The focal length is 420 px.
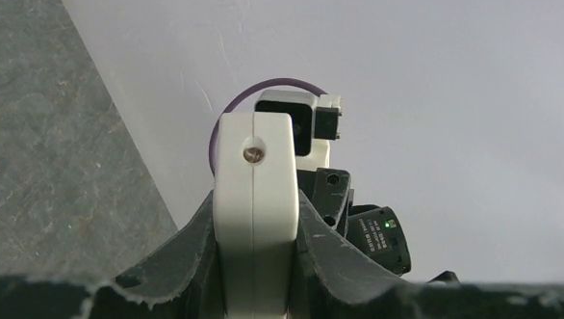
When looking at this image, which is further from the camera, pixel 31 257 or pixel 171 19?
pixel 171 19

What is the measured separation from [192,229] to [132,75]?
0.802 m

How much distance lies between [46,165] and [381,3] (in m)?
0.620

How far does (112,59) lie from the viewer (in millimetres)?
822

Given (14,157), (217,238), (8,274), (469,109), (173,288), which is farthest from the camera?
(469,109)

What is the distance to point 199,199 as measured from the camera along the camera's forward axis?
34.24 inches

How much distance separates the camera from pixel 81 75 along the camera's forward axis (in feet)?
2.390

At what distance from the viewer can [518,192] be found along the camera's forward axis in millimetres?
808

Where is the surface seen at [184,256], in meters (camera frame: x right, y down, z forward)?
(-0.020, 0.020, 0.086)

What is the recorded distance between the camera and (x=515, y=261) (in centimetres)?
83.8

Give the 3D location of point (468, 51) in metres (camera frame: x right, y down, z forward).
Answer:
(0.338, -0.196, 0.763)

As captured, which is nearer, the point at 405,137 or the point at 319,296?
the point at 319,296

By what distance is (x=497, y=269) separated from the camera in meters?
0.845

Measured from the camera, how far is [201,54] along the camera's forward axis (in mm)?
810

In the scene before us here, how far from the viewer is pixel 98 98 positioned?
75.3 cm

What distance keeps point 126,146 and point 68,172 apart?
19.2 centimetres

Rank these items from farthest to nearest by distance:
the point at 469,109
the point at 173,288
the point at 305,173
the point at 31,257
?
the point at 469,109, the point at 31,257, the point at 305,173, the point at 173,288

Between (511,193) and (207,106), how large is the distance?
610 mm

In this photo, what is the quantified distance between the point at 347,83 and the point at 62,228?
0.544 meters

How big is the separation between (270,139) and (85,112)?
68.0cm

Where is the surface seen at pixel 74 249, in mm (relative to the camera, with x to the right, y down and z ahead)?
(-280, 121, 549)

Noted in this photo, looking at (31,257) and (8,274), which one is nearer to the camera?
(8,274)

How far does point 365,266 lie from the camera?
0.083m
